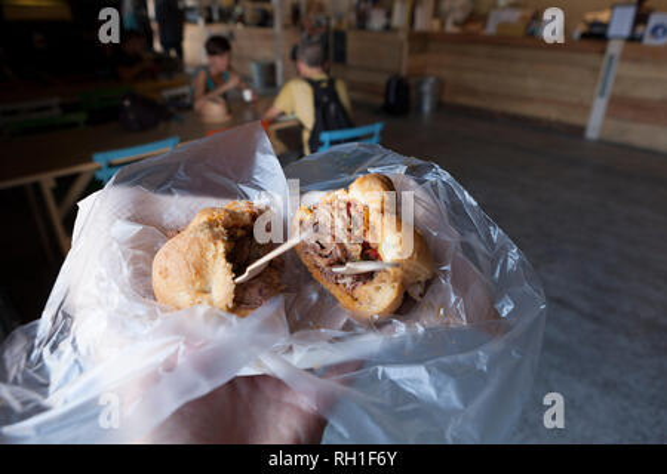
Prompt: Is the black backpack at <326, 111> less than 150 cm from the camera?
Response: No.

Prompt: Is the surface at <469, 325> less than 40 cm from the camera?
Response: No.

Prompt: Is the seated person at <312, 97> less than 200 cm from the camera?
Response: No.

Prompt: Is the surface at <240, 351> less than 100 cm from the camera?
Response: Yes.

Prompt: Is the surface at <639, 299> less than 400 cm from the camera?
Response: Yes.

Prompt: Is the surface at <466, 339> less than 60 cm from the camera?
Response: No.

